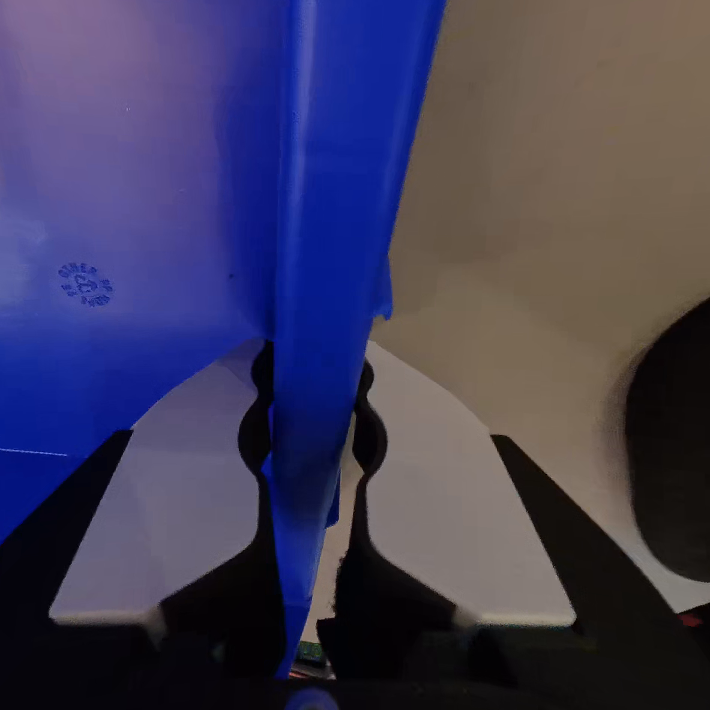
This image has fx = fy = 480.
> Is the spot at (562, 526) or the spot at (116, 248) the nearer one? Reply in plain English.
Should be the spot at (562, 526).
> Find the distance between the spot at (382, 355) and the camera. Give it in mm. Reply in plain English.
About 118 millimeters from the camera.
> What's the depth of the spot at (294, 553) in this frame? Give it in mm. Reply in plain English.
Looks like 138 millimeters.
